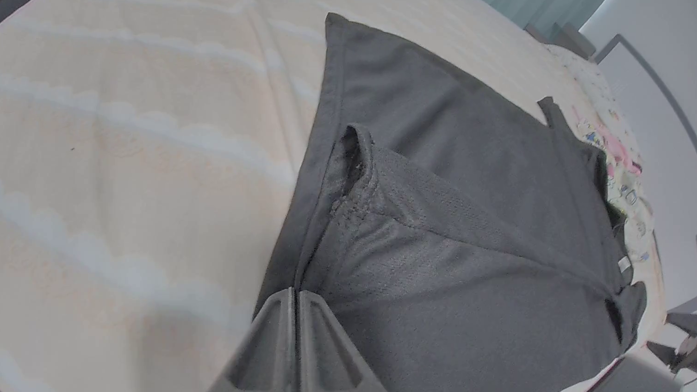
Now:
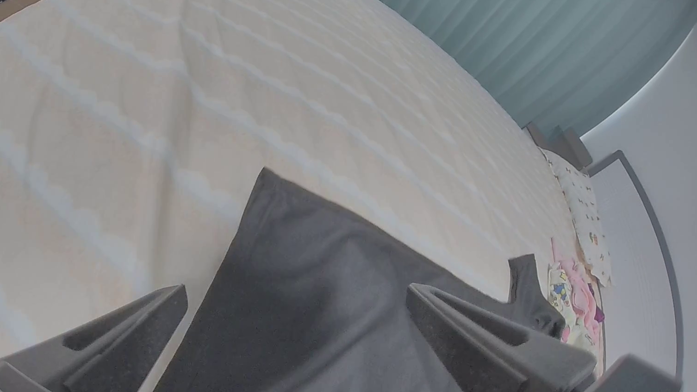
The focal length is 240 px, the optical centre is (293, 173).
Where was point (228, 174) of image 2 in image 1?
[304, 20]
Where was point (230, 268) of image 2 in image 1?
[335, 58]
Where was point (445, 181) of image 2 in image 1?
[462, 40]
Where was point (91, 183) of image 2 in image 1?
[200, 32]
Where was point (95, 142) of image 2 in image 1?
[190, 15]
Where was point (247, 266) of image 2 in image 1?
[346, 58]
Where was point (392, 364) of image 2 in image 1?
[480, 132]
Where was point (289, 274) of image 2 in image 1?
[377, 64]
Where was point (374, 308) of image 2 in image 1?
[446, 92]
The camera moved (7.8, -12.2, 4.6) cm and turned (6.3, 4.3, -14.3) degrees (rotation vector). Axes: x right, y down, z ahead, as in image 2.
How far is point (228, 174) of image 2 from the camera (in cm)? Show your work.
In image 1: (304, 20)
Lens distortion: too large to triangulate
Estimated depth ~ 18.2 cm
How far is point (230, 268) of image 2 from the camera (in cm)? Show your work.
In image 1: (335, 58)
Lens distortion: too large to triangulate
Estimated depth ~ 14.3 cm
